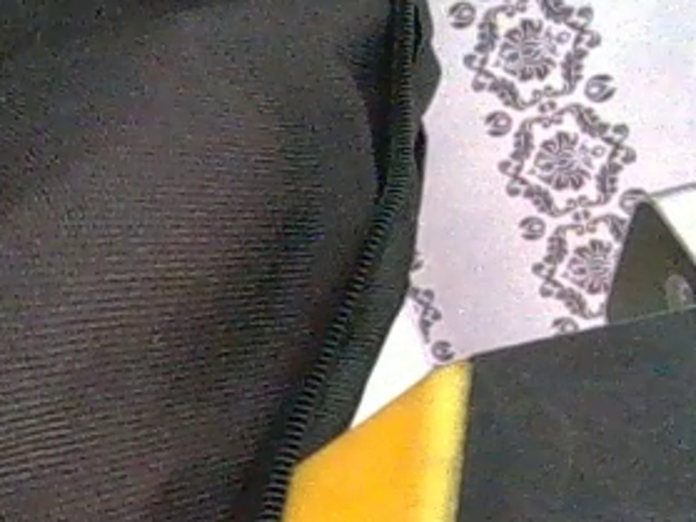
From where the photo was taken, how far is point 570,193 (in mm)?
549

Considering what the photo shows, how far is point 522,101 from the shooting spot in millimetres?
547

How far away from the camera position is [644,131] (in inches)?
20.50

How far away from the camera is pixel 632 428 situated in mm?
124

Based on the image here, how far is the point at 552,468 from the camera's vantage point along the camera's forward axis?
4.82 inches

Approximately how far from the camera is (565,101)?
1.760 feet

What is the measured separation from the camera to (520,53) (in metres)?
0.541

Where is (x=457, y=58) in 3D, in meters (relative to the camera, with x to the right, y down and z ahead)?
(0.056, -0.106, 0.558)

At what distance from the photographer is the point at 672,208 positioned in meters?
0.200

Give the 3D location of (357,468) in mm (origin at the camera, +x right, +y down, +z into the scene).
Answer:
(1, 28, 133)

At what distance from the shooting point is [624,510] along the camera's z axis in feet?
0.385

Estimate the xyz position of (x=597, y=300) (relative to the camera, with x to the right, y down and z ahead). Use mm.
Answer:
(133, 23, 560)
